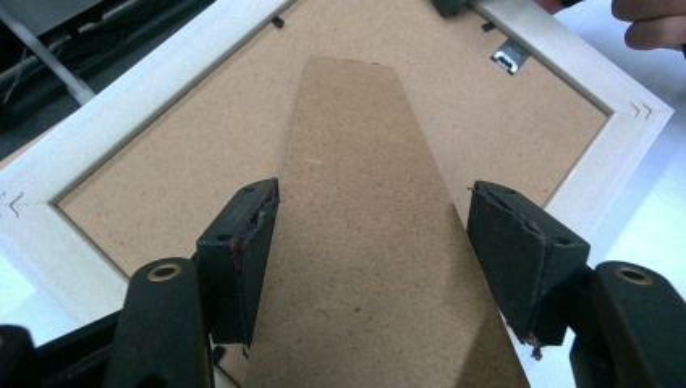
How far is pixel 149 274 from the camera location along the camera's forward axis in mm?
68

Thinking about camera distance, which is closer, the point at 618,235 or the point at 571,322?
the point at 571,322

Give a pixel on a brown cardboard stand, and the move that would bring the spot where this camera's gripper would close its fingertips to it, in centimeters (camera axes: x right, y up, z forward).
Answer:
(364,243), offset (-0.4, -0.5, -2.3)

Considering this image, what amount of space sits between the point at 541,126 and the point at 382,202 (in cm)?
12.8

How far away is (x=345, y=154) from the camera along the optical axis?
12.6 cm

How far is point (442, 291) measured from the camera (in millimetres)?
82

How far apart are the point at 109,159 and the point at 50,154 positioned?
0.020 metres

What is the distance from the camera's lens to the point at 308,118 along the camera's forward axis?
147 mm

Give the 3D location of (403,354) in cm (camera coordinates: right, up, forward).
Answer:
(1.2, -3.2, 7.1)

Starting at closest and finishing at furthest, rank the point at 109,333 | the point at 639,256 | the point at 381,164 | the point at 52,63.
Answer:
the point at 109,333 < the point at 381,164 < the point at 639,256 < the point at 52,63

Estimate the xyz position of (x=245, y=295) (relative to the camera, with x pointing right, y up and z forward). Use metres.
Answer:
(-0.020, -0.021, 0.073)

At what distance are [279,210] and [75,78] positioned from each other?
169.8 cm

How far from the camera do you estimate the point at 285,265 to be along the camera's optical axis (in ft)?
0.276

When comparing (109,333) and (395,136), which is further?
(395,136)

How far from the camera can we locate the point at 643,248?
0.178 m

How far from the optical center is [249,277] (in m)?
0.075

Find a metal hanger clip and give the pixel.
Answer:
[510,55]

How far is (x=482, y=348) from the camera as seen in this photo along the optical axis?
0.073 m

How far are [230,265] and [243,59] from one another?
0.139 meters
